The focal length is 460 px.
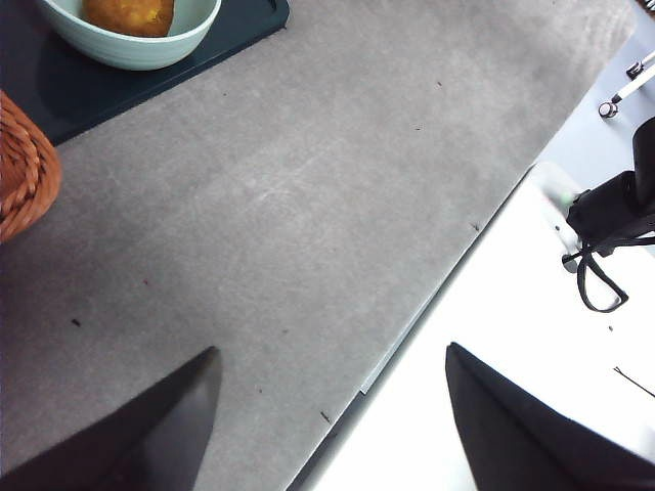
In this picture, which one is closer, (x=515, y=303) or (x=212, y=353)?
(x=212, y=353)

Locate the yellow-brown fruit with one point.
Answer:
(128,13)

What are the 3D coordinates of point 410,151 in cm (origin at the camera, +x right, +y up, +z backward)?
(6.9, 8.6, -42.3)

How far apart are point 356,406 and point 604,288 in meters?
0.296

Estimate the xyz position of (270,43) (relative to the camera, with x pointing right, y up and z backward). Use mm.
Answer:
(-56, 175, -402)

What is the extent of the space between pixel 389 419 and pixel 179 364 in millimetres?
144

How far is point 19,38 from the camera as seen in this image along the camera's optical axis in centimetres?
30.8

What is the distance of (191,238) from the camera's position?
308 mm

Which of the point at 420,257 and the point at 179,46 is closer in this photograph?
the point at 179,46

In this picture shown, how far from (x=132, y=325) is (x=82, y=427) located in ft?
0.190

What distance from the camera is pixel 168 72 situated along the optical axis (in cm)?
34.3

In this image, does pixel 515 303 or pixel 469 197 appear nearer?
pixel 515 303

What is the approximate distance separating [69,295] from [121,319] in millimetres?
31

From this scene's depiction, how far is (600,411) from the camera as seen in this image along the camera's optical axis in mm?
398

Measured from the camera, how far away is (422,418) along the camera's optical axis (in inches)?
12.89

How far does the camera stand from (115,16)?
300 millimetres

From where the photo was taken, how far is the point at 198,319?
0.290 meters

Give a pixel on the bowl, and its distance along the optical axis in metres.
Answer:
(155, 52), 0.295 metres

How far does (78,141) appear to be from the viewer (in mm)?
301
